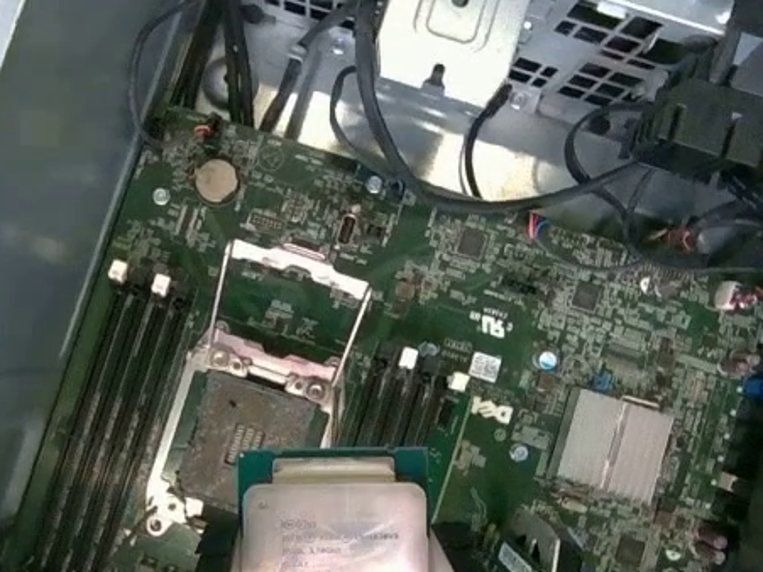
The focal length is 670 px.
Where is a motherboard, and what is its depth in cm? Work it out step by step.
Location: (281, 302)
Edge pixels: (77, 337), (722, 541)
Size in pixels = sqrt((722 - 77)**2 + (541 - 337)**2) = 676 px
True size ~ 30.6 cm
Distance = focal length * true size / size in pixels = 670 * 30.6 / 676 = 30.3 cm
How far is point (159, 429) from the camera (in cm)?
31.0
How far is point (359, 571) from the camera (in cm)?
15.2
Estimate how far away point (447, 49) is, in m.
0.237
